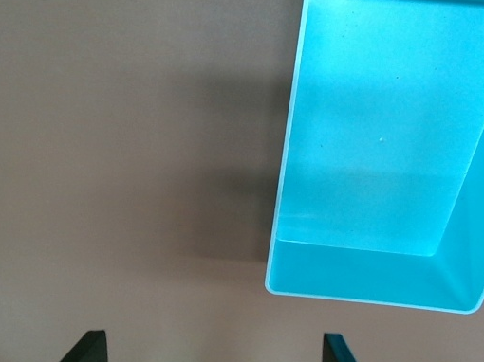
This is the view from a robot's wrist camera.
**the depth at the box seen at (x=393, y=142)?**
Approximately 42.9cm

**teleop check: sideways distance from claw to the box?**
Right 19.1cm

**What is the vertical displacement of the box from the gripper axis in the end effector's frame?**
Up 10.6cm

